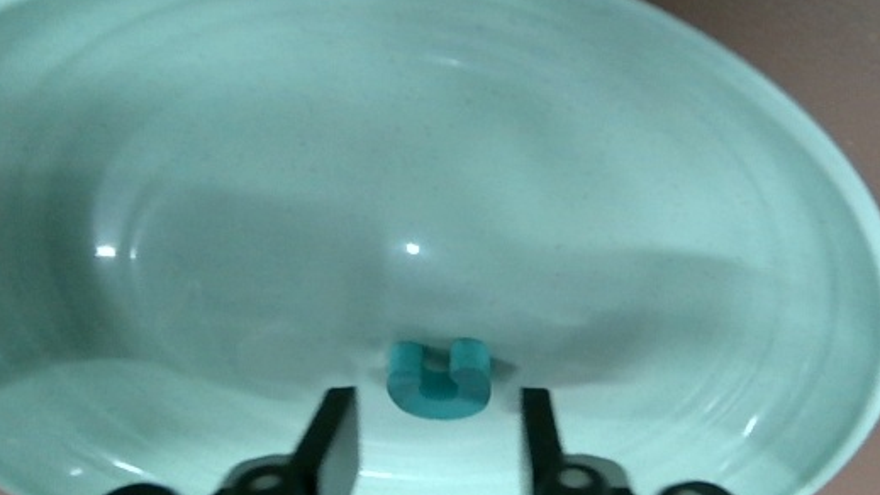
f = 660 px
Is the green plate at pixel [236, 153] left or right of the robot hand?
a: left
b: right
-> a
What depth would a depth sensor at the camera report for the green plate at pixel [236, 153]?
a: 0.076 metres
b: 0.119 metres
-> b
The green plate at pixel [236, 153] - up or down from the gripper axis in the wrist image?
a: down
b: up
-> b
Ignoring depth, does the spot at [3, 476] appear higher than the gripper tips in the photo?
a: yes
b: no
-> b
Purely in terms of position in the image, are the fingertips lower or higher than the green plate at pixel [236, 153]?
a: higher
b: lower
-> b
